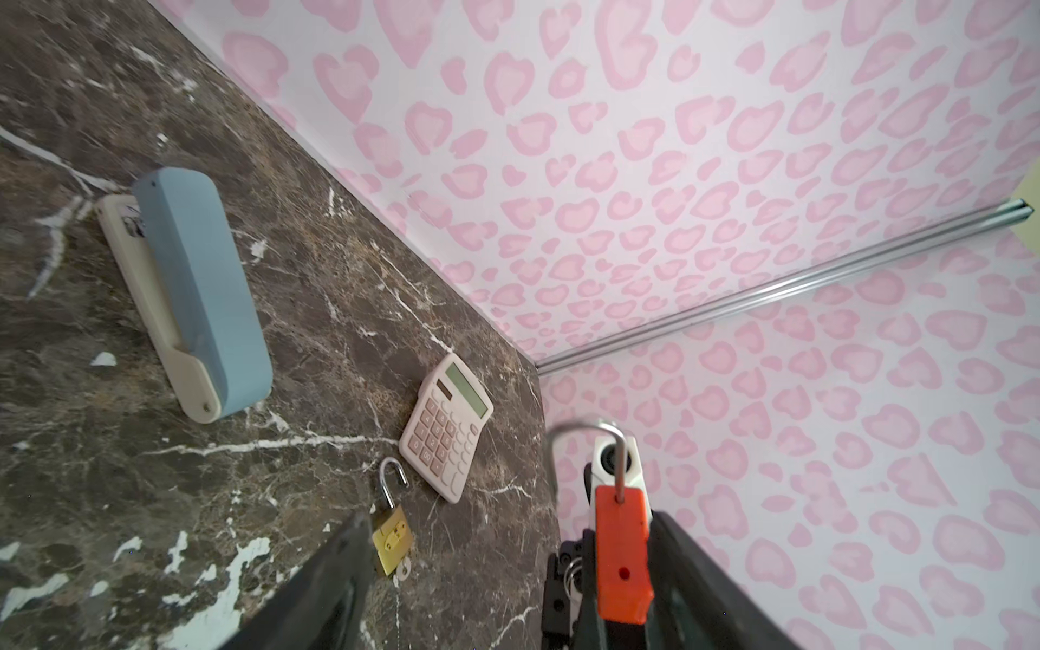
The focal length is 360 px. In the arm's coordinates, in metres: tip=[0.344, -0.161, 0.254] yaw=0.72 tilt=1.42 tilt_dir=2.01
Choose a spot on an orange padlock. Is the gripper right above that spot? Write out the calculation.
Orange padlock: at (623, 526)
Spot straight below the gripper: (50, 622)
Error right in the picture: about 0.079 m
Error up in the picture: about 0.021 m
Picture right, in the arm's axes = (cos(yaw), sin(yaw)) = (cos(0.72), sin(0.72)) = (0.752, 0.659)
Picture up, in the arm's axes = (-sin(yaw), cos(yaw)) = (-0.659, 0.752)
Move = error right * picture right + error up * picture up = 0.079 * (0.752, 0.659) + 0.021 * (-0.659, 0.752) = (0.046, 0.068) m
Target = tip + move = (0.344, -0.161) + (0.046, 0.068) = (0.390, -0.093) m
Length of the move = sqrt(0.046^2 + 0.068^2) = 0.082 m
Lined up (within 0.02 m)? 0.082 >= 0.02, so no
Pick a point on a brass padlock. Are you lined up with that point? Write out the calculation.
Brass padlock: at (391, 538)
Spot straight below the gripper: (50, 622)
Error right in the picture: about 0.194 m
Error up in the picture: about 0.081 m
Picture right, in the arm's axes = (cos(yaw), sin(yaw)) = (cos(0.72), sin(0.72)) = (0.752, 0.659)
Picture up, in the arm's axes = (-sin(yaw), cos(yaw)) = (-0.659, 0.752)
Move = error right * picture right + error up * picture up = 0.194 * (0.752, 0.659) + 0.081 * (-0.659, 0.752) = (0.093, 0.189) m
Target = tip + move = (0.344, -0.161) + (0.093, 0.189) = (0.437, 0.028) m
Length of the move = sqrt(0.093^2 + 0.189^2) = 0.211 m
Lined up (within 0.02 m)? 0.211 >= 0.02, so no
